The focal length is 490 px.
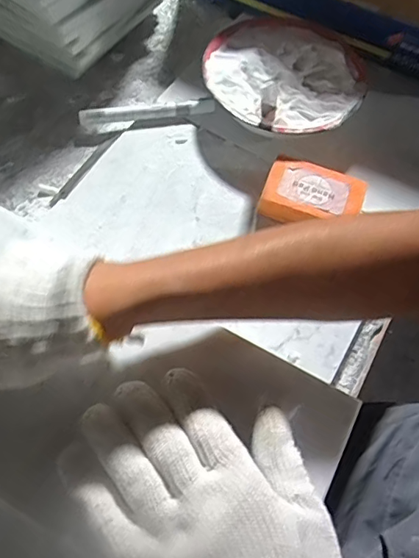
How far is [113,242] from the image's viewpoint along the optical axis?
45.7 centimetres

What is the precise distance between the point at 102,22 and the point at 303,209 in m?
0.312

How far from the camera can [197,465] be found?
0.255 meters

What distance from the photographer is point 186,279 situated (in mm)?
262

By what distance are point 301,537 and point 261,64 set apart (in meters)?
0.438

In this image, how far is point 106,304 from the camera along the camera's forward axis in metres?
0.253

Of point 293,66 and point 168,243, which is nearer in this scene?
point 168,243

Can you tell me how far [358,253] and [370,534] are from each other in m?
0.309

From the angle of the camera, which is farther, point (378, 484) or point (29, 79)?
point (29, 79)

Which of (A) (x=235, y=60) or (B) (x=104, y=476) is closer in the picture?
(B) (x=104, y=476)

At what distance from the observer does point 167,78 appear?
0.570 metres

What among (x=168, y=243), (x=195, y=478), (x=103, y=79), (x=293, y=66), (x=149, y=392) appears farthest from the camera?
(x=103, y=79)

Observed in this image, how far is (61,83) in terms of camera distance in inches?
22.06

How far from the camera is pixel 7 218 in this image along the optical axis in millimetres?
351

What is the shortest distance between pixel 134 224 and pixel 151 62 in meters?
0.237

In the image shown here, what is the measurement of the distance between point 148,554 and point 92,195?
1.096ft

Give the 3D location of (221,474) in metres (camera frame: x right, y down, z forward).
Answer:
(0.006, 0.099, 0.247)

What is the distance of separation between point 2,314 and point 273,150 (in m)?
0.355

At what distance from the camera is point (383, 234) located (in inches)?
10.66

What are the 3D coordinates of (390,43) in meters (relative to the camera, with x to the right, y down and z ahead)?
(0.210, -0.272, 0.556)

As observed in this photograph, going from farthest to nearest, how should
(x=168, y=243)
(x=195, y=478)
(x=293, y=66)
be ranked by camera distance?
(x=293, y=66) > (x=168, y=243) > (x=195, y=478)

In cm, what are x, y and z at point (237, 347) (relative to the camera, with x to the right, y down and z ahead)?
(1.8, 4.4, 31.1)

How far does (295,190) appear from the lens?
45.7cm
